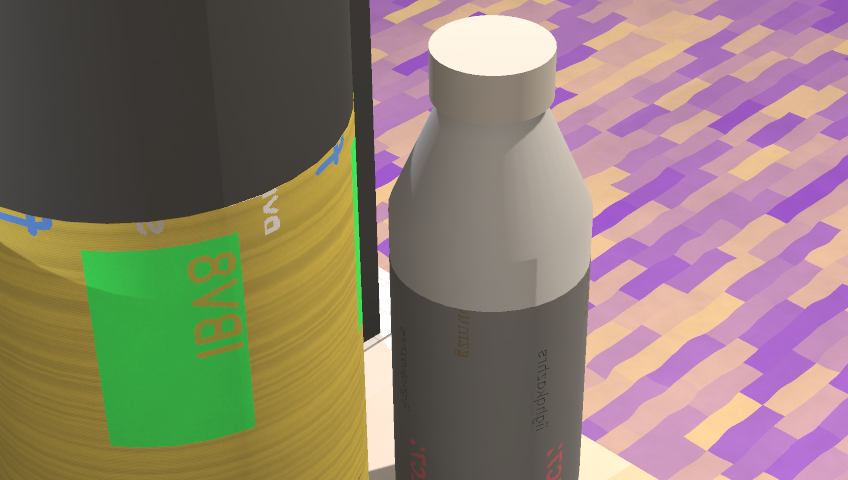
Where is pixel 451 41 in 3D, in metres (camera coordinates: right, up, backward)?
(0.006, 0.047, -0.400)

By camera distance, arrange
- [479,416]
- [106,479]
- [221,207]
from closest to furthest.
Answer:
1. [221,207]
2. [106,479]
3. [479,416]

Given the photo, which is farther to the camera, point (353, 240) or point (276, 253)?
point (353, 240)

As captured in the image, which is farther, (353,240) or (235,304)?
(353,240)

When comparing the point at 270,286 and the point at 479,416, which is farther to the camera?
the point at 479,416

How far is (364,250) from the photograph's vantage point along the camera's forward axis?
0.522 meters

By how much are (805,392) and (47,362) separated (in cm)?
119.8

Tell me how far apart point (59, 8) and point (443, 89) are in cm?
11.9

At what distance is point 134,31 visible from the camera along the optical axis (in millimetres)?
300

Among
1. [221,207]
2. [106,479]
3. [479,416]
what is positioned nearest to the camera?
[221,207]

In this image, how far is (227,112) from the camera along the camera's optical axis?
316mm

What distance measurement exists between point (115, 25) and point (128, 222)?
0.042 metres

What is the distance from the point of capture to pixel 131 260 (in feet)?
1.073

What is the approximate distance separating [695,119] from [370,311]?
1.356 m

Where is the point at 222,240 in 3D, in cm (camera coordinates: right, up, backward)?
(-3.9, 0.0, -33.0)

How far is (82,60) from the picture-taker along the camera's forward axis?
30.2 centimetres

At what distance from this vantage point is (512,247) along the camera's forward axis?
0.402 m

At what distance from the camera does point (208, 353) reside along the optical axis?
0.343 m

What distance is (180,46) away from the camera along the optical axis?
0.998 feet

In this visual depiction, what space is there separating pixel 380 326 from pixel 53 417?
203mm

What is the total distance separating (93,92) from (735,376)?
1235 mm

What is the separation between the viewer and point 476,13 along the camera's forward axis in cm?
206.0

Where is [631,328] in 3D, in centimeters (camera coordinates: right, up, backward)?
(18.8, -8.0, -154.5)
